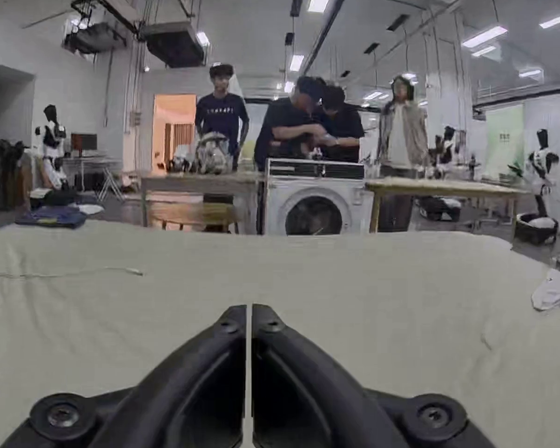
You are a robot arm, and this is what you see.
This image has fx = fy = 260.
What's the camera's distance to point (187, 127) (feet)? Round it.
roughly 20 feet
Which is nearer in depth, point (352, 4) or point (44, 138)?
point (44, 138)
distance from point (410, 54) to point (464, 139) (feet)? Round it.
roughly 10 feet
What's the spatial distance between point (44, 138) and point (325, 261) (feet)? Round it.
roughly 13 feet
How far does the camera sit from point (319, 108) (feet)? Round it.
roughly 6 feet
